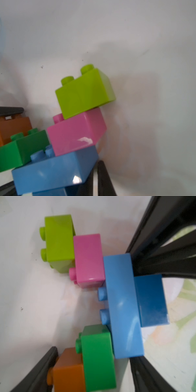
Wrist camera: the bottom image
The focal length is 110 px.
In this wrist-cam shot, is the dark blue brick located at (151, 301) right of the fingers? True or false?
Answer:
True.
